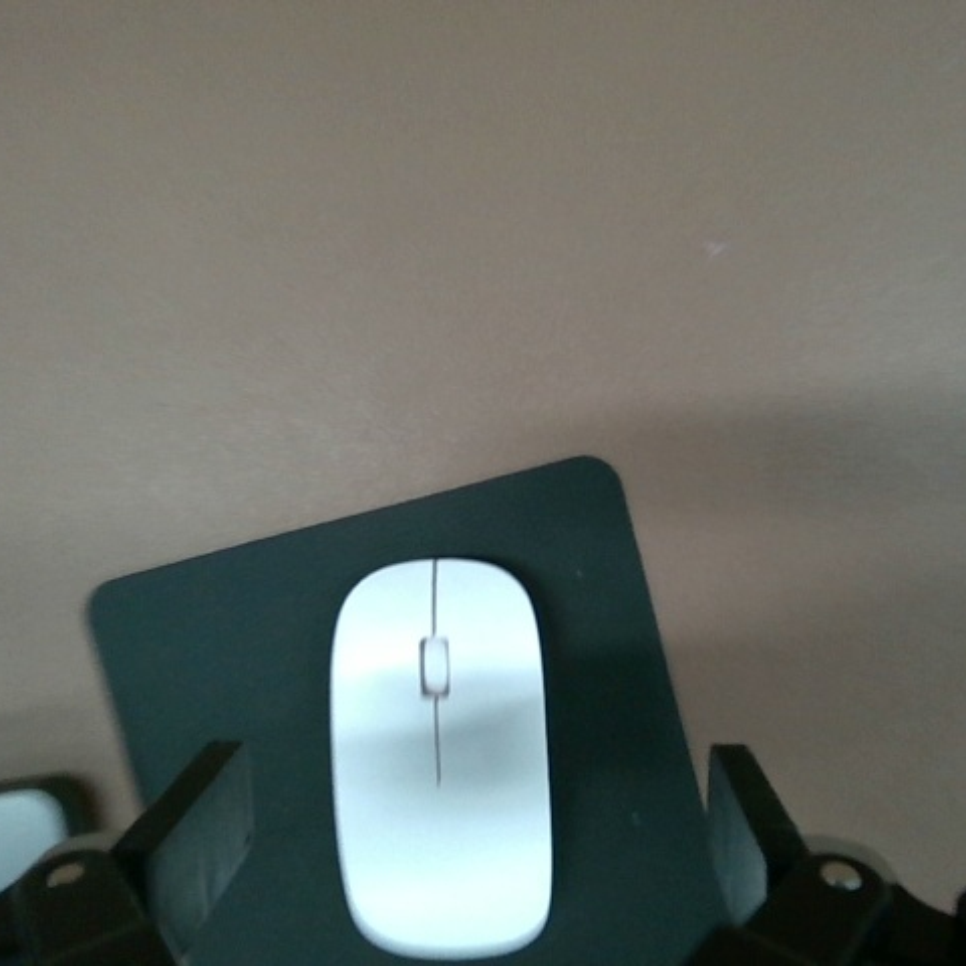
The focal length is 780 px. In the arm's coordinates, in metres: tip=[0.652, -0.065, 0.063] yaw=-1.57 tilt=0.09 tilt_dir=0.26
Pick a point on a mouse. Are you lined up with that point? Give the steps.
Mouse: pixel (437, 719)
Going straight down, the gripper lands at: (491, 730)
Error right in the picture ≈ -0.014 m
Error up in the picture ≈ 0.003 m
Picture right, in the arm's axes = (cos(yaw), sin(yaw)) = (cos(-1.57), sin(-1.57)) = (0.001, -1.000)
Picture up, in the arm's axes = (-sin(yaw), cos(yaw)) = (1.000, 0.001)
Move = error right × picture right + error up × picture up = -0.014 × (0.001, -1.000) + 0.003 × (1.000, 0.001) = (0.003, 0.014) m
New position = tip + move = (0.652, -0.065) + (0.003, 0.014) = (0.655, -0.051) m
Distance to move = √(0.003² + 0.014²) = 0.014 m
Lined up (within 0.02 m)? 0.014 < 0.02, so yes
